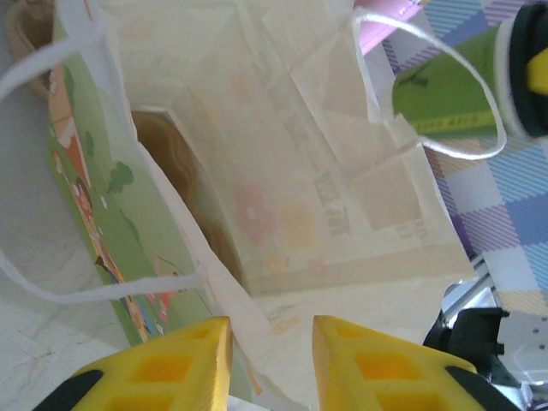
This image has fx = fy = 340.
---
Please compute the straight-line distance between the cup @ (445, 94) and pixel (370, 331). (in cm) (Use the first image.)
22.6 cm

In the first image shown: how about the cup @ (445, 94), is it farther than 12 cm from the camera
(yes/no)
Yes

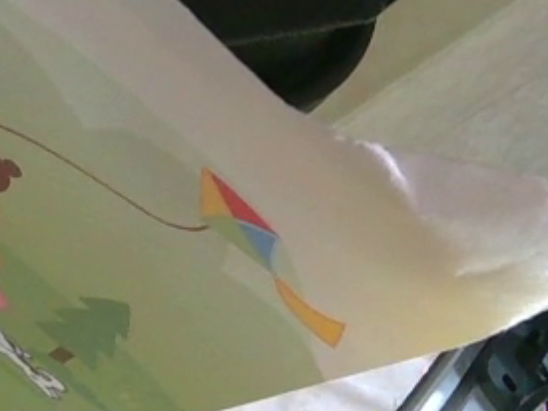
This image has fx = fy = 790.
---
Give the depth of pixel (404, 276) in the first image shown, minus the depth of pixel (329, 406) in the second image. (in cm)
-17.5 cm

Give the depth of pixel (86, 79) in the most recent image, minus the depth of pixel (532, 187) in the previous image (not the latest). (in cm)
-52.3 cm

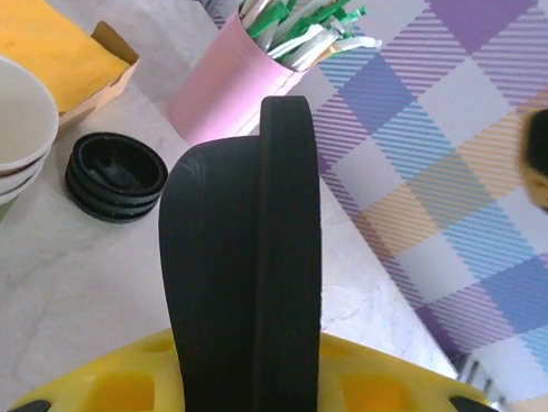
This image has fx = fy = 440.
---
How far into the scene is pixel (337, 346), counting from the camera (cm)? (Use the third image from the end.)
7.1 cm

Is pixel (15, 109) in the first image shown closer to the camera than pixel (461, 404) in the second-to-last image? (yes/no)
Yes

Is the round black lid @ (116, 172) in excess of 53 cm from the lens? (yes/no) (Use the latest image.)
No

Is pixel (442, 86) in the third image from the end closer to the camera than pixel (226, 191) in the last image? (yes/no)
No

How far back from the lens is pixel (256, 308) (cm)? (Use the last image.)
6.1 cm

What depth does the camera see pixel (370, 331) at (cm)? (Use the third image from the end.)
7.8 cm

